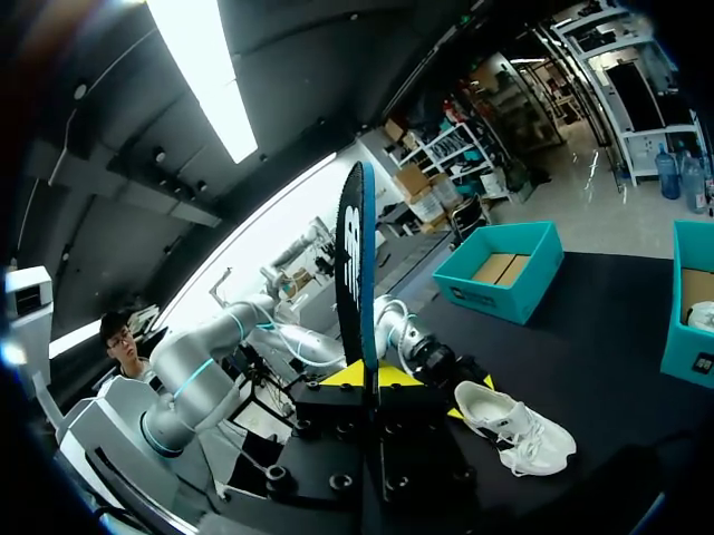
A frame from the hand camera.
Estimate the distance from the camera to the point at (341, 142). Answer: 447 cm
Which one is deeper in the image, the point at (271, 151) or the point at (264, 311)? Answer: the point at (271, 151)
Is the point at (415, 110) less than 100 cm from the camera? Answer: no
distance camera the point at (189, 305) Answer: 390 cm
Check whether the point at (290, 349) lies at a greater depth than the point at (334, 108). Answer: no
